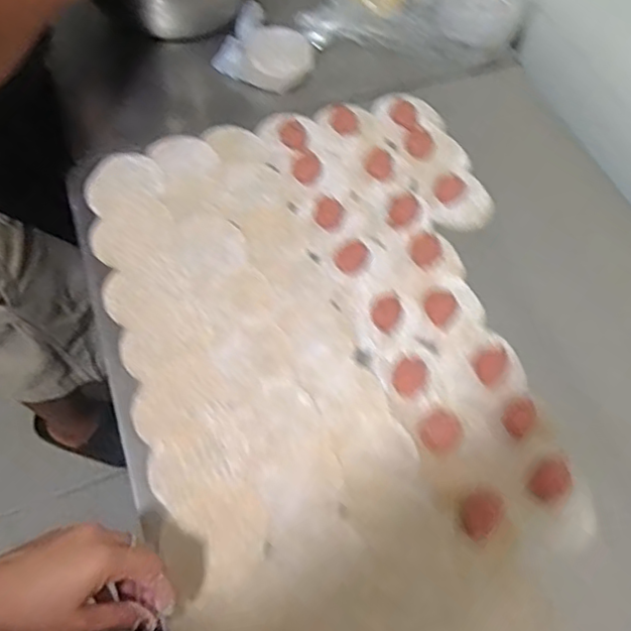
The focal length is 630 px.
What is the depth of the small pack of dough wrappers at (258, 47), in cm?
81.5
